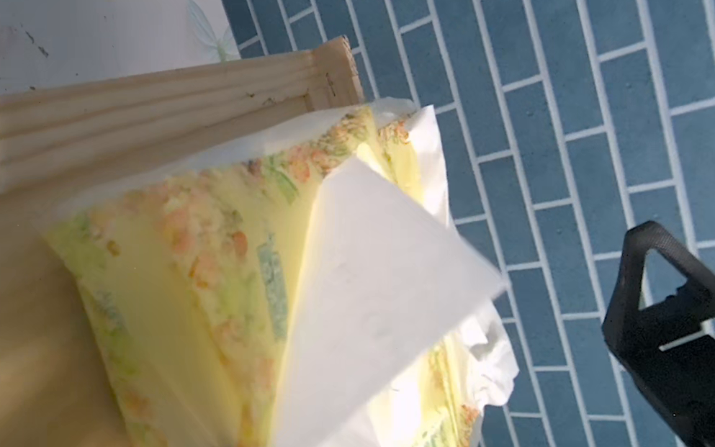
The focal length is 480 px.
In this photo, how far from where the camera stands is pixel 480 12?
0.537 m

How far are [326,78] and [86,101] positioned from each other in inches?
5.69

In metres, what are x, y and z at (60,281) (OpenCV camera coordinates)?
(-0.067, 0.013, 0.098)

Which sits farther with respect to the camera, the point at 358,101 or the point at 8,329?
the point at 358,101

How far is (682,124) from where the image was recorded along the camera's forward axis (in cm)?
53.5

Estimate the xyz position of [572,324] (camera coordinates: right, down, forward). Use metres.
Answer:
(0.233, 0.108, 0.639)

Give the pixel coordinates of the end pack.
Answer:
(197, 306)

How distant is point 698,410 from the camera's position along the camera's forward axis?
305 mm

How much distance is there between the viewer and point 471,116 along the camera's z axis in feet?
1.904

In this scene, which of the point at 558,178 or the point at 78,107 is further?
the point at 558,178

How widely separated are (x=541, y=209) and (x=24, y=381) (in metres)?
0.574

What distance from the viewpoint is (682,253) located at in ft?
1.002

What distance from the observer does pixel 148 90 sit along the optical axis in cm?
13.0

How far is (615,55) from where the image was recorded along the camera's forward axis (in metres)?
0.525

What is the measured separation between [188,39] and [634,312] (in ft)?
1.418

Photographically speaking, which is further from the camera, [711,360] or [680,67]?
[680,67]

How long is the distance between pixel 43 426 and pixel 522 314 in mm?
617

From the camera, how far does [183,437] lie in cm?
9.5
